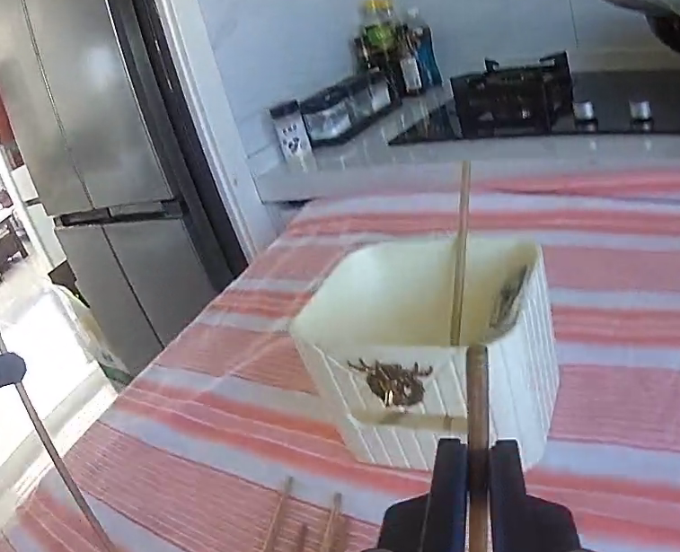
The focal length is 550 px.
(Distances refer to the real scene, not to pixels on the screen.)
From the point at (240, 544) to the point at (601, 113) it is 30.3in.
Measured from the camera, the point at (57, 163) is 54.6in away.
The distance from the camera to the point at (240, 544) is 15.2in.
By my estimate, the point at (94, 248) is 59.2in from the camera.
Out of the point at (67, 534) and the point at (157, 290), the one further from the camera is the point at (157, 290).
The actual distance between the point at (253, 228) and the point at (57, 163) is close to 30.1in.
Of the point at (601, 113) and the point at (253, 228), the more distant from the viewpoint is the point at (253, 228).
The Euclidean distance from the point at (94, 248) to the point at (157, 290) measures 11.9in.
